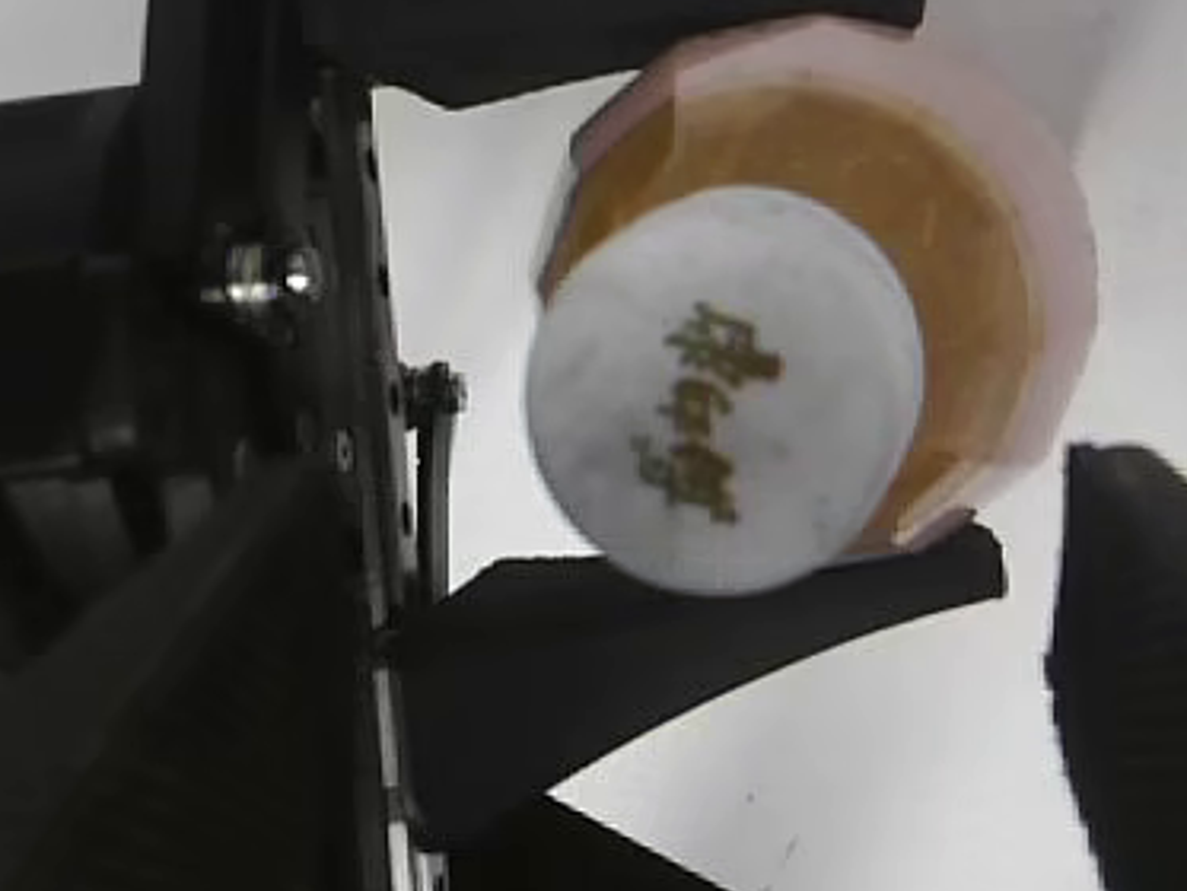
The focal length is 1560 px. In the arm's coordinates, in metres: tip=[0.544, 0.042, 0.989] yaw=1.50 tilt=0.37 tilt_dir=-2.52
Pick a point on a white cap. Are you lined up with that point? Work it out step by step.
White cap: at (727, 354)
Spot straight below the gripper: (701, 567)
Gap right in the picture ≈ 0.003 m
Gap up in the picture ≈ 0.017 m
Picture right, in the arm's axes = (cos(yaw), sin(yaw)) = (cos(1.50), sin(1.50)) = (0.071, 0.997)
Picture up, in the arm's axes = (-sin(yaw), cos(yaw)) = (-0.997, 0.071)
Move = gap right × picture right + gap up × picture up = 0.003 × (0.071, 0.997) + 0.017 × (-0.997, 0.071) = (-0.017, 0.004) m
Target = tip + move = (0.544, 0.042) + (-0.017, 0.004) = (0.527, 0.046) m
Distance to move = √((-0.017)² + 0.004²) = 0.017 m
Lined up (within 0.02 m)? 0.017 < 0.02, so yes
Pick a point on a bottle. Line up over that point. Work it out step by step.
Bottle: at (819, 268)
Spot straight below the gripper: (701, 567)
Gap right in the picture ≈ 0.008 m
Gap up in the picture ≈ 0.024 m
Picture right, in the arm's axes = (cos(yaw), sin(yaw)) = (cos(1.50), sin(1.50)) = (0.071, 0.997)
Picture up, in the arm's axes = (-sin(yaw), cos(yaw)) = (-0.997, 0.071)
Move = gap right × picture right + gap up × picture up = 0.008 × (0.071, 0.997) + 0.024 × (-0.997, 0.071) = (-0.023, 0.010) m
Target = tip + move = (0.544, 0.042) + (-0.023, 0.010) = (0.521, 0.052) m
Distance to move = √((-0.023)² + 0.010²) = 0.025 m
Lined up already (within 0.02 m)? 0.025 ≥ 0.02, so no
